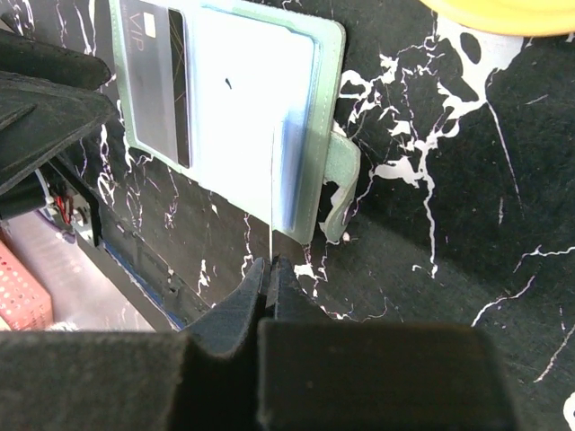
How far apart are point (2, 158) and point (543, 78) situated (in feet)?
0.744

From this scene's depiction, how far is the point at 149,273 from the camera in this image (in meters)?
0.366

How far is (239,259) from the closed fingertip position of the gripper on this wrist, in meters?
0.106

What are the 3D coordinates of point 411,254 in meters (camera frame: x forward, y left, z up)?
(0.165, -0.053, -0.017)

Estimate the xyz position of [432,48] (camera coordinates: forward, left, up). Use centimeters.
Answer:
(12.8, -4.8, 5.5)

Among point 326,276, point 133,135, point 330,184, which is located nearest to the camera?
point 330,184

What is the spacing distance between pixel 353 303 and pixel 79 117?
0.166m

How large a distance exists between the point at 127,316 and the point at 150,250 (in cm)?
16.4

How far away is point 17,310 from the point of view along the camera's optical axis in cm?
69.2

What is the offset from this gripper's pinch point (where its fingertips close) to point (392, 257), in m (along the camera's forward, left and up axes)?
(0.023, -0.053, 0.001)

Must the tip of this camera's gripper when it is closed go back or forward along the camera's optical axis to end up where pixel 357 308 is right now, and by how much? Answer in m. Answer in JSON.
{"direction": "forward", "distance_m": 0.050}

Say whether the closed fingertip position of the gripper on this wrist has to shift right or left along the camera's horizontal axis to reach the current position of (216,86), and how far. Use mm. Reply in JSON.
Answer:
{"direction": "left", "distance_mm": 28}

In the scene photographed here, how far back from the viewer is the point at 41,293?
724 millimetres

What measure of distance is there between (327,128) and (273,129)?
0.028 m

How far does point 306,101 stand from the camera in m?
0.161

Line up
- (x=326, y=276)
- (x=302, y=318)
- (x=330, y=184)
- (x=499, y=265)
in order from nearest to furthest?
(x=302, y=318) → (x=499, y=265) → (x=330, y=184) → (x=326, y=276)

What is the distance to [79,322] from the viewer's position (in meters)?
0.655

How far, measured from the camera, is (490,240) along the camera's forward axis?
140 mm

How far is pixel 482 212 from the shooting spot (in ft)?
0.453

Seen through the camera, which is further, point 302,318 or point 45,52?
point 45,52

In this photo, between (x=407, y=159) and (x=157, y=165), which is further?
(x=157, y=165)

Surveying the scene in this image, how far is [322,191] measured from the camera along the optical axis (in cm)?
18.1

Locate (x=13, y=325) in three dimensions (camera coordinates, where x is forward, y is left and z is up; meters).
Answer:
(0.682, 0.482, -0.194)

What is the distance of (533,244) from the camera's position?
0.430ft

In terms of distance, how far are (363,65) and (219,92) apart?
0.076m

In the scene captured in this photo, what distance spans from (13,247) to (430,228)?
2.782 feet
